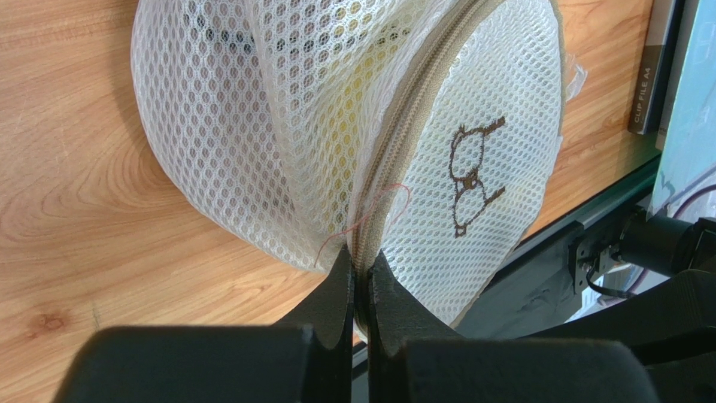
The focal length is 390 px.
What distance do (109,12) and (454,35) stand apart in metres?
0.14

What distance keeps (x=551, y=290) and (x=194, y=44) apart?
1.341 feet

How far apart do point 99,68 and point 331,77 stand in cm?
11.0

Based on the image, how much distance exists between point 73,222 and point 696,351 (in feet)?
0.81

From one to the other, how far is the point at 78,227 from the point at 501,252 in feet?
0.67

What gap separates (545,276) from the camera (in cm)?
39.4

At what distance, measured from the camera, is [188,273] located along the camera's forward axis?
20.6 centimetres

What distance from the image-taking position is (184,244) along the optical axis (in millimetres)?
201

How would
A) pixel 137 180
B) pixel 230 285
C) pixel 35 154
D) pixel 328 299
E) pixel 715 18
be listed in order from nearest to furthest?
1. pixel 328 299
2. pixel 35 154
3. pixel 137 180
4. pixel 230 285
5. pixel 715 18

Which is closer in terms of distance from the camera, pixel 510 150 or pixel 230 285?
pixel 510 150

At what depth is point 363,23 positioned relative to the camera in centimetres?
11.7

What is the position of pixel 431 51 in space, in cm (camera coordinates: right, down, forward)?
(2.1, -4.3, 11.0)

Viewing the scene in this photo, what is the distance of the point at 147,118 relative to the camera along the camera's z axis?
6.17 inches

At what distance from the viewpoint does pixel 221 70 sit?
137 millimetres

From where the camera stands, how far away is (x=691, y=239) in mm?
377

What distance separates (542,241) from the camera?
381 millimetres

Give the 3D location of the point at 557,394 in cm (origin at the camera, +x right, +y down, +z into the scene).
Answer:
(1.6, 1.5, 3.0)

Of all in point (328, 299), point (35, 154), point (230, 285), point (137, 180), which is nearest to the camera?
point (328, 299)

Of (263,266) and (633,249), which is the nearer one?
(263,266)

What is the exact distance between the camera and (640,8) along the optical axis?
35.3 cm

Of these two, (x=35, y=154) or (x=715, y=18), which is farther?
(x=715, y=18)

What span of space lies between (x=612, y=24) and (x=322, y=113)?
344mm

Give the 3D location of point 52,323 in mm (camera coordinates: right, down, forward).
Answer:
(-141, 57, 180)
